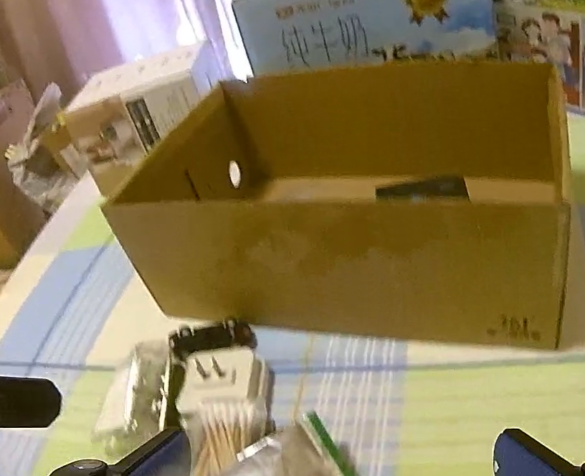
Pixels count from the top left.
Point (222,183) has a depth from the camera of 0.540 m.
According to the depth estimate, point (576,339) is 0.333 m from the camera.
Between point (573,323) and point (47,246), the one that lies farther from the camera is point (47,246).
